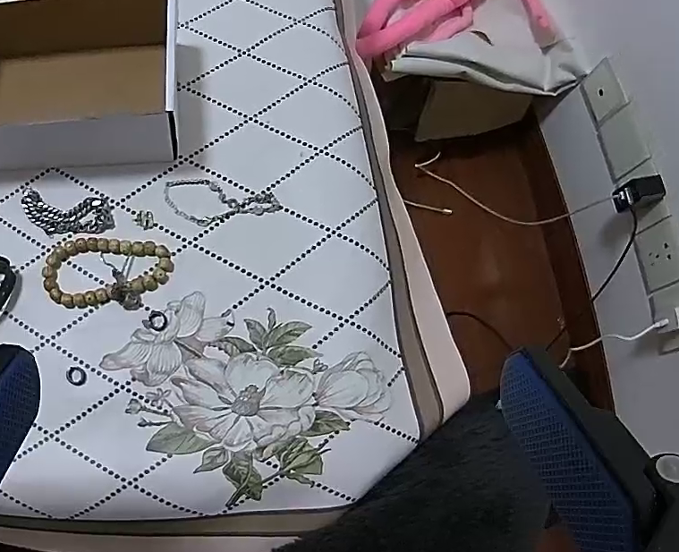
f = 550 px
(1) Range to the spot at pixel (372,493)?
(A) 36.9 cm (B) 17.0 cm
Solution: (A)
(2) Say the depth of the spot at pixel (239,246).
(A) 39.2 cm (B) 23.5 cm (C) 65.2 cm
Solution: (A)
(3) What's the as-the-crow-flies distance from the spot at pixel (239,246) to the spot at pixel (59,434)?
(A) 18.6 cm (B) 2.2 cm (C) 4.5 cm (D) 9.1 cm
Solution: (A)
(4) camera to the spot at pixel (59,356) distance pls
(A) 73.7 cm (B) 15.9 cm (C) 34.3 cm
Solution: (C)
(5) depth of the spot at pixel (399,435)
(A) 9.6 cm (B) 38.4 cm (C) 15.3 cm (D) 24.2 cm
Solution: (B)
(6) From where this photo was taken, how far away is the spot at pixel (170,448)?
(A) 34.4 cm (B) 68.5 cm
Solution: (A)
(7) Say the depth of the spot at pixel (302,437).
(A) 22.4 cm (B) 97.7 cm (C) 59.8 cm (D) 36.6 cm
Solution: (D)
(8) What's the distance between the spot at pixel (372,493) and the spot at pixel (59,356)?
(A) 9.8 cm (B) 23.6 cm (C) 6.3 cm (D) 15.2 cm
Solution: (B)
